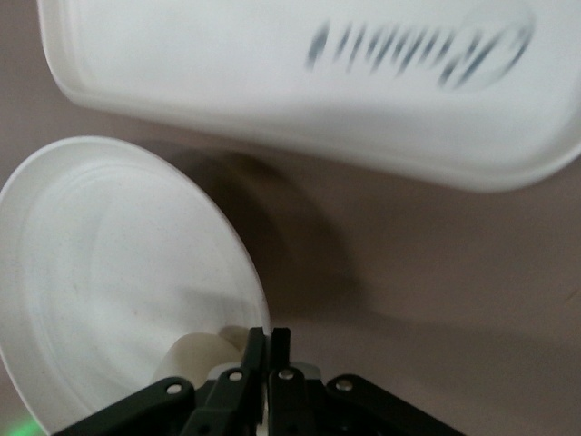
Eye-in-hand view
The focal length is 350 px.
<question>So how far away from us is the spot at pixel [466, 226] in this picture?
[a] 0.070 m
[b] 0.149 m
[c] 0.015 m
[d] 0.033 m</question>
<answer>b</answer>
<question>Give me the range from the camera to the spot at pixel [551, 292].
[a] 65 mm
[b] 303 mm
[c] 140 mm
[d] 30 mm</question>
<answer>c</answer>
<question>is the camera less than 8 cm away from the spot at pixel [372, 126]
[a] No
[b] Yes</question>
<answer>a</answer>
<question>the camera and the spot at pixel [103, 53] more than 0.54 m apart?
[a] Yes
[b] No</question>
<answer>b</answer>
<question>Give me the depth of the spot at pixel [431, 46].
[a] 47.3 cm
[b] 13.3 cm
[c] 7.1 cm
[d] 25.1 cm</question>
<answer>b</answer>
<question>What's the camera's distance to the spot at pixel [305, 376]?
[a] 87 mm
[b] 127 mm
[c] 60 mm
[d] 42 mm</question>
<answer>b</answer>
